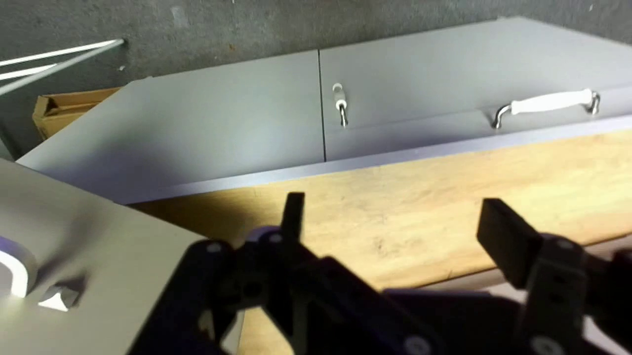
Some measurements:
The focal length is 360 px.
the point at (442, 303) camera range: 9.5 centimeters
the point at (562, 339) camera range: 7.3 centimeters
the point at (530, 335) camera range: 7.4 centimeters
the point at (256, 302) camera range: 12.1 centimeters
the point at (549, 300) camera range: 8.7 centimeters
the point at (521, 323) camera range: 7.8 centimeters
